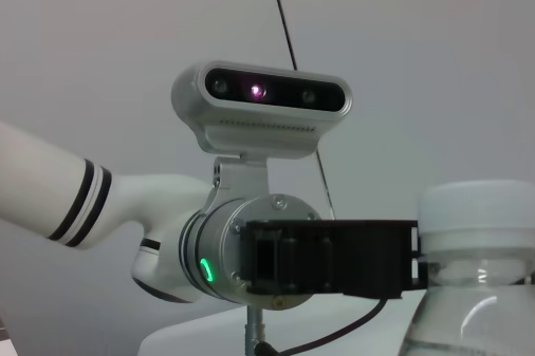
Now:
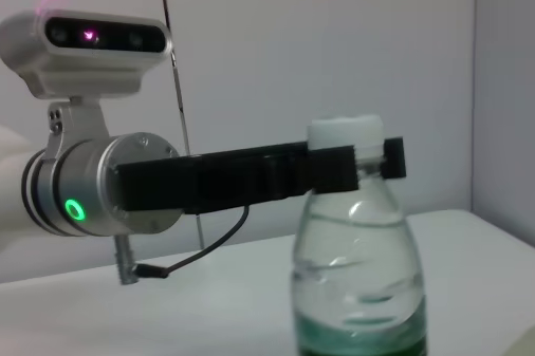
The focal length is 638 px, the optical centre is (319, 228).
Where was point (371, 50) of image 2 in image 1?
[502, 54]
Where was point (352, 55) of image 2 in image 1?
[482, 62]
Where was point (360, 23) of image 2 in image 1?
[487, 29]
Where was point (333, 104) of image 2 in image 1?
[466, 115]
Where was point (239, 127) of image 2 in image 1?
[372, 152]
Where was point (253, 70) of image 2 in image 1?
[380, 94]
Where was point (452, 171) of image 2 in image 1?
out of view
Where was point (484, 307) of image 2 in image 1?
out of view
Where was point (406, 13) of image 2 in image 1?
out of view
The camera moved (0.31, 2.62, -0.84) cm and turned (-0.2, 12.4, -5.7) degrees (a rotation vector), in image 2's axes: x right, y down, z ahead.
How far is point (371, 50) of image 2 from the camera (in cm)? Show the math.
Same point in image 1: (502, 54)
Lens distortion: small
With the camera's turn undone = (502, 54) rotated by (0.2, -12.4, 5.7) degrees = (375, 70)
Disparity in y = 70 - 50 = 20 px
Pixels from centre = 70 - 228 = -158 px
Depth = (focal length * move down - pixels from centre * move ahead) / disparity = (638 * 2.62 - (-158) * (-0.84)) / 20 = (1671.56 - 132.72) / 20 = 1538.84 / 20 = 76.9 cm
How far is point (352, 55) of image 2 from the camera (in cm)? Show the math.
Same point in image 1: (482, 62)
Lens distortion: small
With the camera's turn undone = (482, 62) rotated by (0.2, -12.4, 5.7) degrees = (356, 75)
Disparity in y = 75 - 55 = 20 px
Pixels from centre = 75 - 228 = -153 px
Depth = (focal length * move down - pixels from centre * move ahead) / disparity = (638 * 2.62 - (-153) * (-0.84)) / 20 = (1671.56 - 128.52) / 20 = 1543.04 / 20 = 77.2 cm
